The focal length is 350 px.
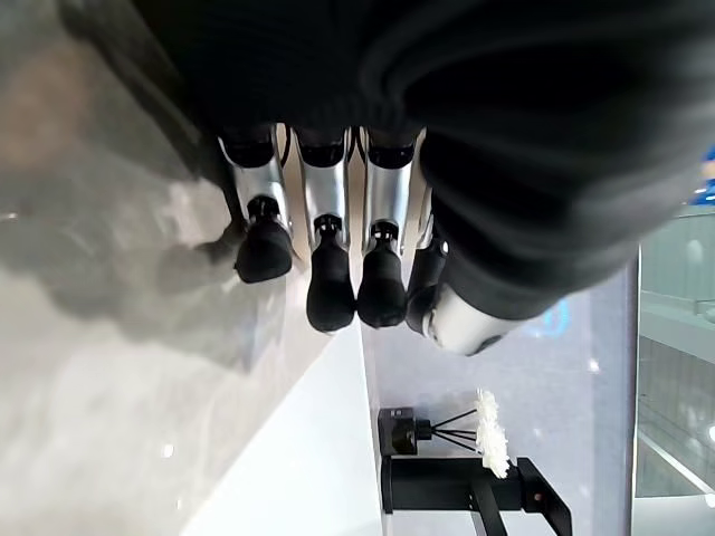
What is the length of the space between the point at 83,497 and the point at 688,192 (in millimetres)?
134

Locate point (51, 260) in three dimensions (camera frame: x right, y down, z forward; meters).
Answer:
(-0.057, -0.005, 0.065)

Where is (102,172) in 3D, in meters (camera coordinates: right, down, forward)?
(-0.053, -0.024, 0.072)

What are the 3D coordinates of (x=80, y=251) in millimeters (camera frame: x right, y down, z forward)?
(-56, -7, 71)

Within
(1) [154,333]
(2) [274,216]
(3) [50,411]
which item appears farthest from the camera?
(2) [274,216]

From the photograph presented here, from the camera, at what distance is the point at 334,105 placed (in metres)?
0.07

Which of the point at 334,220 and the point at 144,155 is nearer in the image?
the point at 144,155

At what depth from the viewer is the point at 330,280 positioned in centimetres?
13.1

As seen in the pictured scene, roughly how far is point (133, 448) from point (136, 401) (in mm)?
15

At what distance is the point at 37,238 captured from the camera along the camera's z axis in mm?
62

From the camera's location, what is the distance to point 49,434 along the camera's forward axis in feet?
0.24

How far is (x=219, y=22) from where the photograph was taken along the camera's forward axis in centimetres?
6.4

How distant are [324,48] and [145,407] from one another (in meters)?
0.10

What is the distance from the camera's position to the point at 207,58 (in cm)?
6.9

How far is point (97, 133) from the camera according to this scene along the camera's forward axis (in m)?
0.07

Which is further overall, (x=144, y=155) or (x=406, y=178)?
(x=406, y=178)

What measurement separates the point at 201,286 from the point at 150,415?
0.04 m

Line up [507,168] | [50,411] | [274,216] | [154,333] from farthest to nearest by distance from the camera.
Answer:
[274,216] > [154,333] > [50,411] > [507,168]

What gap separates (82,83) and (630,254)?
4.09 inches

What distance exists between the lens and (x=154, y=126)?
82 millimetres

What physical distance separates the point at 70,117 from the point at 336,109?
48 millimetres

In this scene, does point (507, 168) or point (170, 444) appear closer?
point (507, 168)

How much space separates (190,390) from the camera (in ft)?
0.40
